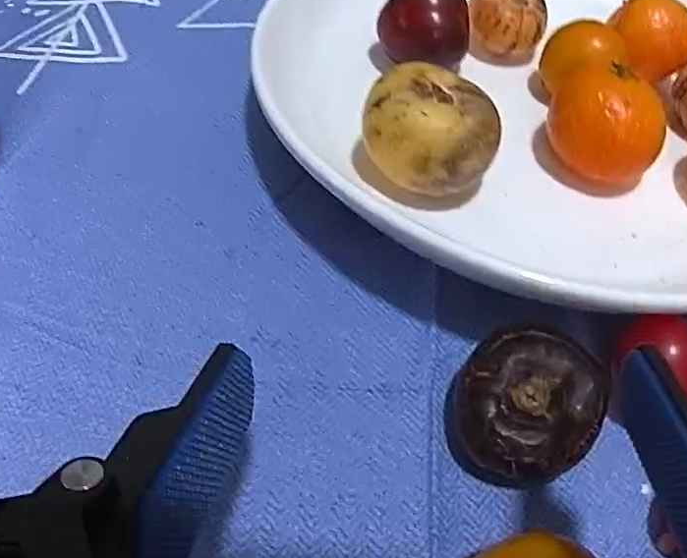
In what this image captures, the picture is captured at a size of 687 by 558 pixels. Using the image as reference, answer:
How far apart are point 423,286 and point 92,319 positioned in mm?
107

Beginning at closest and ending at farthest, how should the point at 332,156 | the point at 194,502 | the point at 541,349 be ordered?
the point at 194,502 → the point at 541,349 → the point at 332,156

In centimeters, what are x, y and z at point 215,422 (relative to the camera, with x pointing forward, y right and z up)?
(10.5, -2.3, -2.6)

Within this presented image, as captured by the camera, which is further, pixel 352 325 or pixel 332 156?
pixel 332 156

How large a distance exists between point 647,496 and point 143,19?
306 mm

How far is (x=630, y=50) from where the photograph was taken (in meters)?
0.228

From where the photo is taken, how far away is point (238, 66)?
259 mm

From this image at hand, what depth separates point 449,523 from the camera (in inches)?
5.87

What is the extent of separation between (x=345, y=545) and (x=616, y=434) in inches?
3.34

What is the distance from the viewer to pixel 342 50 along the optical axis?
0.819ft

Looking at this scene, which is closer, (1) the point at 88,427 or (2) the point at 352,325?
(1) the point at 88,427

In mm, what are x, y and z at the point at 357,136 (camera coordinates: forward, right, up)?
(222, 5, 53)

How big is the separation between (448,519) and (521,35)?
0.658 ft

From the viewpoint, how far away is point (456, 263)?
0.156 m

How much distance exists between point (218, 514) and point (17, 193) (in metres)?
0.146

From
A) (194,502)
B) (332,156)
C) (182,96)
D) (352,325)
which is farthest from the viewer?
(182,96)

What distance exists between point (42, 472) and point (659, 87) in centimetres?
29.0

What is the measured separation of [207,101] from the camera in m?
0.245

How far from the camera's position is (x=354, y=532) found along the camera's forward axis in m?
0.148

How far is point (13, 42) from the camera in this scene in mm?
274

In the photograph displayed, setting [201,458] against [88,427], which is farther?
[88,427]

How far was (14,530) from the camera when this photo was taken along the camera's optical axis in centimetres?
7.5

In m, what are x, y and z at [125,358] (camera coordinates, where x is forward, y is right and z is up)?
(0.174, -0.066, -0.025)
